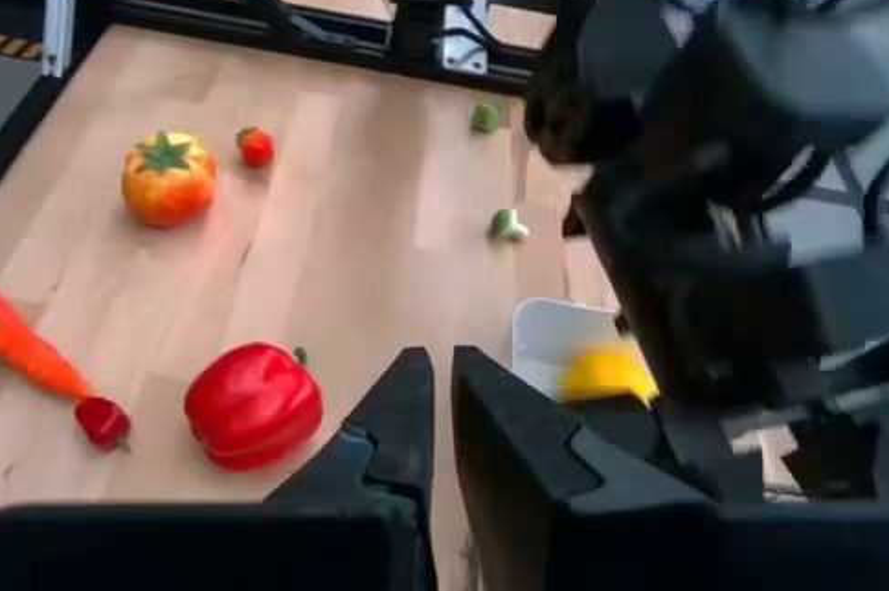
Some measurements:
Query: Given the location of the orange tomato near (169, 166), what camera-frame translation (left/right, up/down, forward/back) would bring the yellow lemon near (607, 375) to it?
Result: left 33.9 cm; up 16.3 cm; forward 5.1 cm
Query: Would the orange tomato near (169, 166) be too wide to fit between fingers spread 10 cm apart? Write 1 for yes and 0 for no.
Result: 0
